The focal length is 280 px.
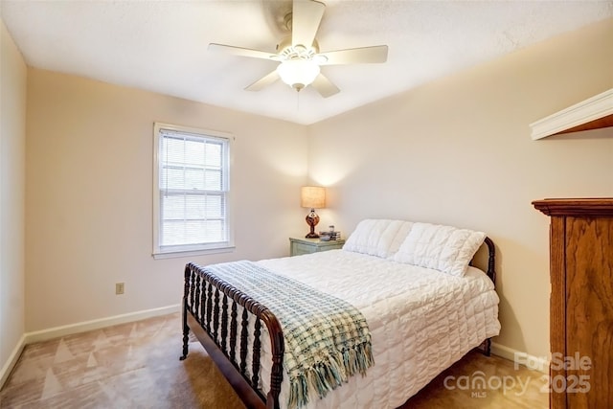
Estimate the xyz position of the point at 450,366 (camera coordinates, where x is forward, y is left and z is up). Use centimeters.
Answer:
(197, -100, -112)

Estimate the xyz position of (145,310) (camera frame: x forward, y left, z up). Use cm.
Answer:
(303, 172, -114)

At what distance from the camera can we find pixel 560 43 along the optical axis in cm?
200

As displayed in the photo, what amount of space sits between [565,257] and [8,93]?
3213 millimetres

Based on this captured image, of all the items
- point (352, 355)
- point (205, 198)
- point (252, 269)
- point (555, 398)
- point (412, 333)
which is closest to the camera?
point (555, 398)

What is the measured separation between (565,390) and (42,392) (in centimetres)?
273

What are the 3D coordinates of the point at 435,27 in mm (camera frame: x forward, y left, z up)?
(1886, -856, 1177)

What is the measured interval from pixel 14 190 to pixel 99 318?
138 cm

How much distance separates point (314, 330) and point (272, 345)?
205mm

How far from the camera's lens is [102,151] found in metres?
2.83

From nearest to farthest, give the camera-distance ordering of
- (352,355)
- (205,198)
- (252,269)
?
(352,355) < (252,269) < (205,198)

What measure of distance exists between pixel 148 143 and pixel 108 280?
1469mm

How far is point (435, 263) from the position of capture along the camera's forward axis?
2.27 meters

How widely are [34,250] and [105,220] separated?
1.88ft

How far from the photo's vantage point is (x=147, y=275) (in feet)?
10.0

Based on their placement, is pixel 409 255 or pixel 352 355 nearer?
pixel 352 355

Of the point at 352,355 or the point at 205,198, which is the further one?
the point at 205,198

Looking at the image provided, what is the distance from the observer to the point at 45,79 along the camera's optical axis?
8.36 ft

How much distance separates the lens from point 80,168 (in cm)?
273

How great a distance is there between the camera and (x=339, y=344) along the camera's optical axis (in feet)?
4.21

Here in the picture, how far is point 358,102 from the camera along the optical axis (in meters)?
3.38

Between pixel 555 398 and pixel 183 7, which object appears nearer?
pixel 555 398

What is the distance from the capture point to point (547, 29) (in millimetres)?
1933
